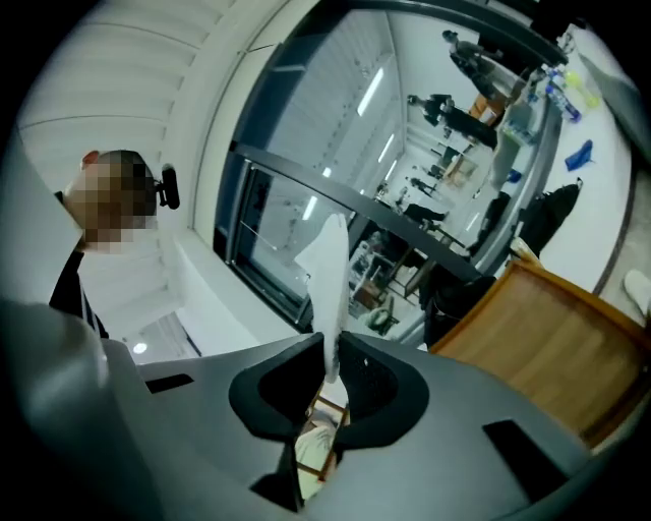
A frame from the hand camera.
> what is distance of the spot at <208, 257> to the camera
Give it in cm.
approximately 114.1cm
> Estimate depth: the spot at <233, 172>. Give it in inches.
approximately 36.0in
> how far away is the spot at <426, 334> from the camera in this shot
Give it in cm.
approximately 59.7cm
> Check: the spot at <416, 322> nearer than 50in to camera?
yes
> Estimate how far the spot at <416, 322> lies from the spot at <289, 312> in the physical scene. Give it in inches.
approximately 33.8in
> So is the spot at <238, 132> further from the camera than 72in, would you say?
no
